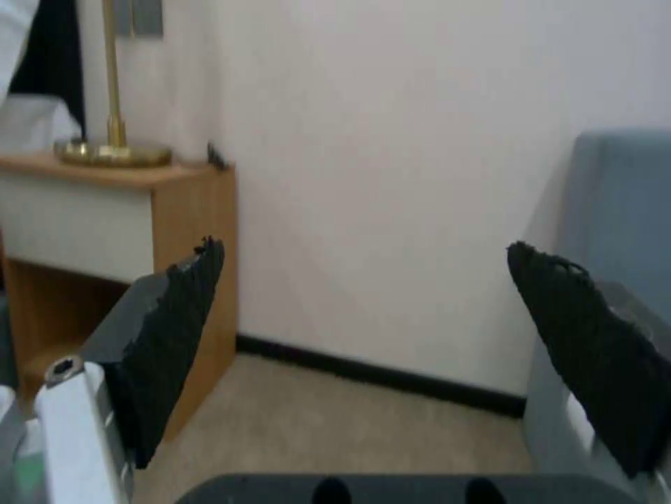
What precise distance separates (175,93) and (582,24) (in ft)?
3.32

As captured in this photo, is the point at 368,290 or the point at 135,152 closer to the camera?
the point at 135,152

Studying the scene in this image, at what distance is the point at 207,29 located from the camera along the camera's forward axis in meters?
0.91

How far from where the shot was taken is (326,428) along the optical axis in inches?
32.54

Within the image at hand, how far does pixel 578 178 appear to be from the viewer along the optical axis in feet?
2.37

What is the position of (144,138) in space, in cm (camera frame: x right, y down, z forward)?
(-56.8, -25.5, 99.8)

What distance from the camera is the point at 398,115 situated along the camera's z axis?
0.84 meters

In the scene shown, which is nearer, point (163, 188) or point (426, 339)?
point (163, 188)

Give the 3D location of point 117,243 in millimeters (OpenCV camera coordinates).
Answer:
(-435, -14, 671)

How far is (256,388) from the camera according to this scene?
921 mm

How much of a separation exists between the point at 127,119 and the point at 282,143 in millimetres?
486

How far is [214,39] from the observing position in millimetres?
906

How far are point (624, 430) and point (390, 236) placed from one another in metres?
0.83

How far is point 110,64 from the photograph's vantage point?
754mm

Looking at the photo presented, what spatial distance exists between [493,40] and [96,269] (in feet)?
3.09

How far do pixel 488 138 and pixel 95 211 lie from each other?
0.86 m

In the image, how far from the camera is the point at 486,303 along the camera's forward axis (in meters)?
0.88

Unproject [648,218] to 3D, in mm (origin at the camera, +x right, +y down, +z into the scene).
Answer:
(579, -48, 627)

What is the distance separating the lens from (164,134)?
984mm

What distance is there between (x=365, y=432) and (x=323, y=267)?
34.1cm

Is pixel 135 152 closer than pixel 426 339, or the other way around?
pixel 135 152
